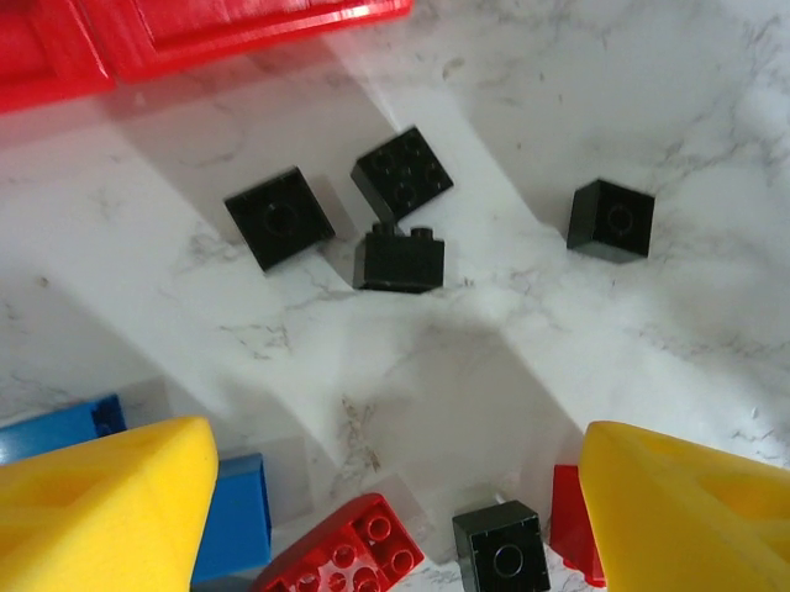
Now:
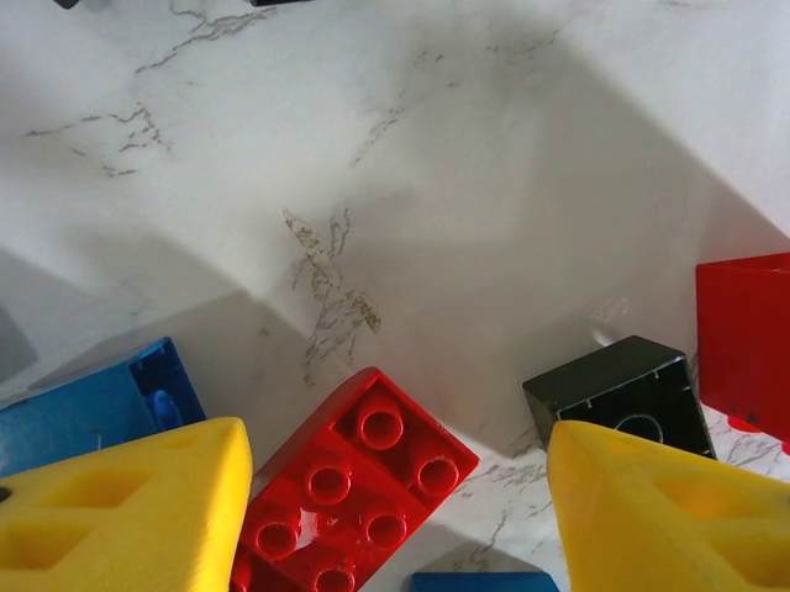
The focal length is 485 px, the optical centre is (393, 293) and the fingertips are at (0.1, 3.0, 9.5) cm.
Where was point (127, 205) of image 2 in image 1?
[260, 375]
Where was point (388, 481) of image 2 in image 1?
[372, 562]
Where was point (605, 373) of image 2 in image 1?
[497, 518]
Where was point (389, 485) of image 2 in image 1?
[373, 564]
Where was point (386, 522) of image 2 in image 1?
[370, 585]
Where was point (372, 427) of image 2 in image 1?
[373, 527]
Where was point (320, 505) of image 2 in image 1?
[335, 569]
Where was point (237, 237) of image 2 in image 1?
[313, 404]
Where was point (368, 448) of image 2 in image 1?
[369, 539]
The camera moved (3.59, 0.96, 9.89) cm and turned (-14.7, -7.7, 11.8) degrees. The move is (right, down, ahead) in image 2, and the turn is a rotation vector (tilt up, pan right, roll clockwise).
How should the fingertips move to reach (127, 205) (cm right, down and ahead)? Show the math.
In image 1: (260, 375)
Lens distortion: small
Corrected for the turn = (260, 375) rotated by (14.7, 7.7, -11.8) degrees = (335, 268)
Parallax in x = 335 − 127 = 208 px
Pixels from centre = 335 − 393 = -58 px
Depth = (focal length × move right − pixels from centre × move ahead) / parallax = (485 × 3.59 − (-58) × 9.89) / 208 = (1741.15 − (-573.62)) / 208 = 2314.77 / 208 = 11.1 cm
Right of the camera = (x − centre x) × depth / focal length = (127 − 393) × 11.1 / 485 = -6.1 cm
Down from the camera = (y − centre y) × depth / focal length = (205 − 293) × 11.1 / 485 = -2.0 cm
Offset = (right, down, depth) − fingertips = (-6.1, -2.0, 11.1) − (0.1, 3.0, 9.5) = (-6.2, -5.0, 1.6) cm
Between the fingers? no
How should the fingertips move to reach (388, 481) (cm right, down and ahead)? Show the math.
In image 1: (372, 562)
Lens distortion: small
Corrected for the turn = (372, 562) rotated by (14.7, 7.7, -11.8) degrees = (475, 411)
Parallax in x = 475 − 388 = 87 px
Pixels from centre = 475 − 393 = 82 px
Depth = (focal length × move right − pixels from centre × move ahead) / parallax = (485 × 3.59 − 82 × 9.89) / 87 = (1741.15 − 810.98) / 87 = 930.17 / 87 = 10.7 cm
Right of the camera = (x − centre x) × depth / focal length = (388 − 393) × 10.7 / 485 = -0.1 cm
Down from the camera = (y − centre y) × depth / focal length = (481 − 293) × 10.7 / 485 = 4.1 cm
Offset = (right, down, depth) − fingertips = (-0.1, 4.1, 10.7) − (0.1, 3.0, 9.5) = (-0.2, 1.1, 1.2) cm
Between the fingers? maybe
